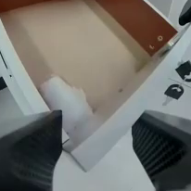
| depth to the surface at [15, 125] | 77 millimetres. |
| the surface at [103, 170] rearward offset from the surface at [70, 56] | 327 millimetres. |
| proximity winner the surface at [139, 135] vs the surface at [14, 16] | The surface at [139, 135]. |
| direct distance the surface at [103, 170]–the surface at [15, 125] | 598 millimetres. |
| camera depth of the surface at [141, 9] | 263 millimetres. |
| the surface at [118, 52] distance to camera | 304 millimetres. |
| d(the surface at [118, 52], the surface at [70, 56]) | 110 millimetres. |
